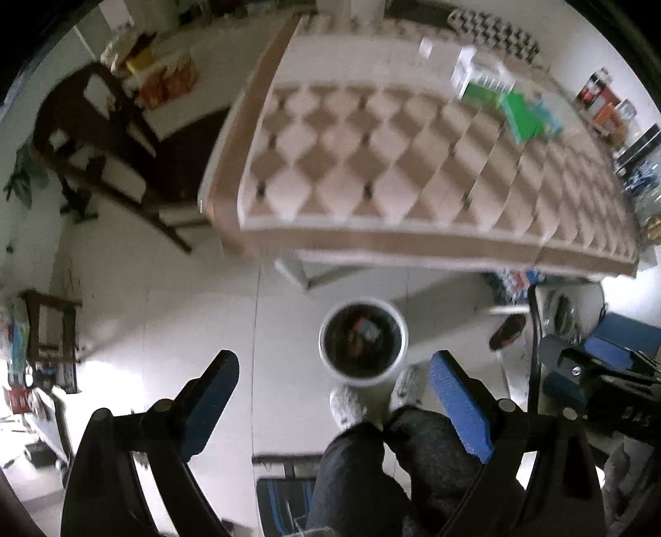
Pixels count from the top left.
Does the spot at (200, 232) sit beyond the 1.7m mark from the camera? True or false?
false
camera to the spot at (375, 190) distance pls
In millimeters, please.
roughly 245mm
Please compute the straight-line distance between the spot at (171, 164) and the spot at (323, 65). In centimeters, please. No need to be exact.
roughly 60cm
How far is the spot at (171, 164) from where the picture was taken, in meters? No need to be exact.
roughly 0.63m
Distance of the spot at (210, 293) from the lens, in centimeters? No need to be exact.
roughly 96cm
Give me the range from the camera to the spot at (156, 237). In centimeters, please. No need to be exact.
roughly 103cm
